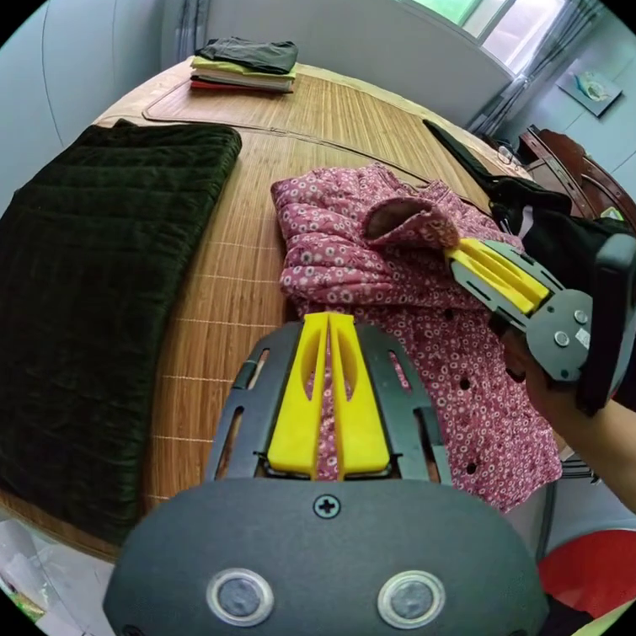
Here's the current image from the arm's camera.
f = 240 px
* **proximity winner the spot at pixel (459, 211) vs the spot at pixel (315, 288):** The spot at pixel (315, 288).
* **depth to the spot at pixel (160, 331):** 7.8 inches.
* **viewer distance to the spot at pixel (259, 125):** 15.6 inches.
* **the spot at pixel (160, 331) → the spot at pixel (259, 125) length:** 18.2 inches.
* **the spot at pixel (315, 288) to the spot at pixel (357, 461) straight line:** 7.4 inches.
* **Distance (the spot at pixel (189, 305), the spot at pixel (262, 288)):** 3.4 inches.
* **larger camera distance the spot at pixel (189, 305) or the spot at pixel (357, 461):** The spot at pixel (189, 305).
* **the spot at pixel (262, 288) depth from viewpoint:** 10.8 inches.
